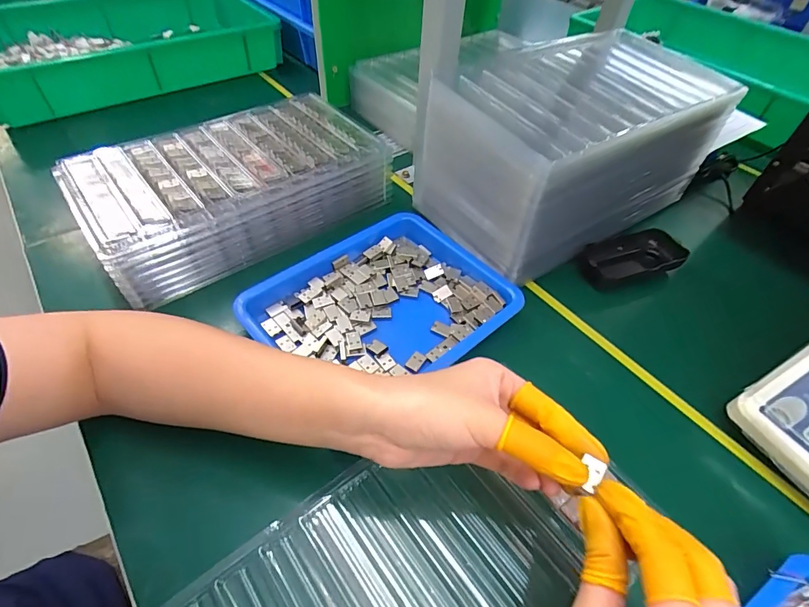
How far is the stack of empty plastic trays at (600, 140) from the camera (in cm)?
45.6
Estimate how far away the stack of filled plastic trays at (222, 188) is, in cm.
46.9
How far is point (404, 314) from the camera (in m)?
0.379
